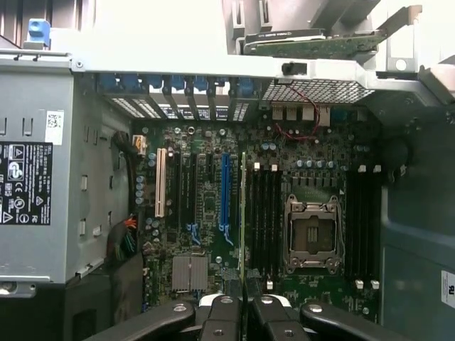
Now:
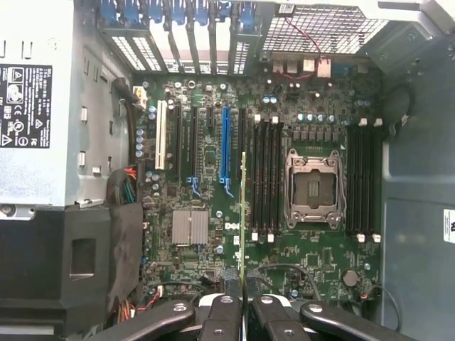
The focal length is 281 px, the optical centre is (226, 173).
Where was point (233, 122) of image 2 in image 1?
[233, 168]
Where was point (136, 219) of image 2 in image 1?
[136, 272]
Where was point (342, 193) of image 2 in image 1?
[341, 238]
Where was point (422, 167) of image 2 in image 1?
[420, 221]
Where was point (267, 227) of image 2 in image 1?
[266, 272]
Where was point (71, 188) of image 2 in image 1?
[72, 261]
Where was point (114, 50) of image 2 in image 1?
[113, 106]
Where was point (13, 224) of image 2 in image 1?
[13, 302]
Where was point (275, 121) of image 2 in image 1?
[274, 169]
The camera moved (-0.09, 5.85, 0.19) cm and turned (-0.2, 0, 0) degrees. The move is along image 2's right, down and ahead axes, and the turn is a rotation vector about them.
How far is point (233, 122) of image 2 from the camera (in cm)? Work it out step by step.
In image 1: (233, 168)
Lens distortion: small
With the camera's turn undone = (233, 168) rotated by (0.2, 0, 0) degrees = (233, 167)
Shift in y = 167 − 122 = 45 px
Pixels from centre = 167 − 173 = -6 px
Depth = (focal length × move down − pixels from centre × move ahead) ÷ shift = (281 × 5.85 − (-6) × 0.19) ÷ 45 = (1643.85 − (-1.14)) ÷ 45 = 1644.99 ÷ 45 = 36.6 cm
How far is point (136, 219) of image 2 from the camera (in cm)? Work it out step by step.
In image 1: (136, 272)
Lens distortion: small
With the camera's turn undone = (136, 272) rotated by (0.2, 0, 0) degrees = (136, 271)
Shift in y = 271 − 219 = 52 px
Pixels from centre = 271 − 173 = 98 px
Depth = (focal length × move down − pixels from centre × move ahead) ÷ shift = (281 × 5.85 − 98 × 0.19) ÷ 52 = (1643.85 − 18.62) ÷ 52 = 1625.23 ÷ 52 = 31.3 cm
